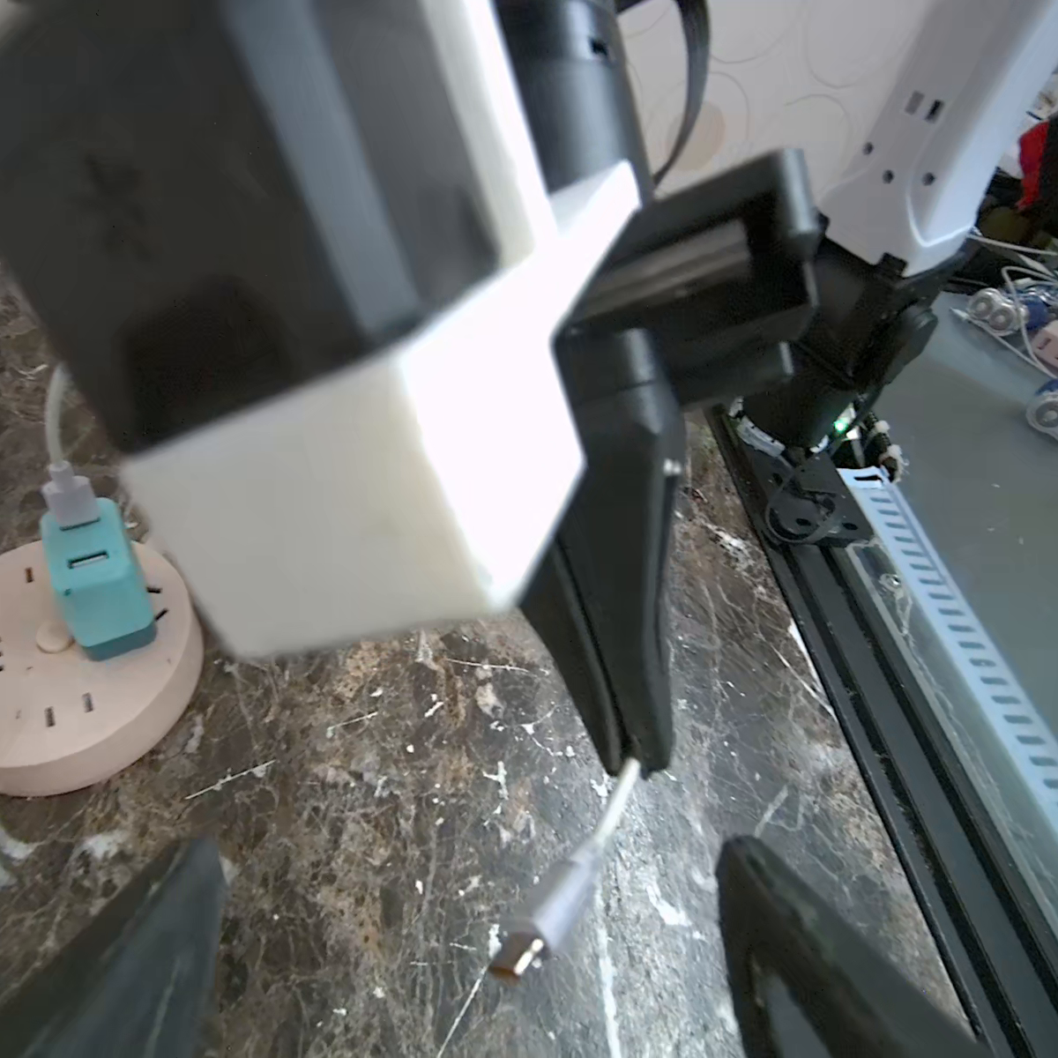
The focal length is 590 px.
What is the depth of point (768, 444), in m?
0.42
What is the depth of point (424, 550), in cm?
4.4
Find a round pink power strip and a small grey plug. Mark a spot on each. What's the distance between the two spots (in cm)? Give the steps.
Round pink power strip: pixel (40, 718), depth ≈ 22.1 cm
Small grey plug: pixel (70, 494), depth ≈ 21.1 cm
Gap across the image ≈ 7.9 cm
Depth gap = 22.1 - 21.1 = 1.0 cm
Distance = √(gap across the image² + depth gap²) = √(7.9² + 1.0²) = 8.0 cm
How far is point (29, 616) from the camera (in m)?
0.24
